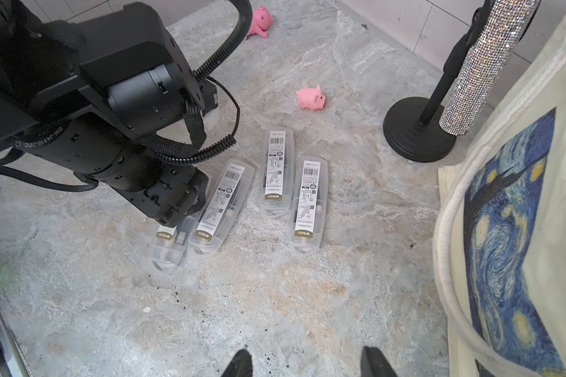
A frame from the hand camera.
If a hook dragged the black stand at (418, 139) horizontally until it lined up with the picture's centre, would it move right or left?
Answer:
left
If the robot was trying to centre the black stand at (418, 139), did its aim overshoot to the left?
Answer:
yes
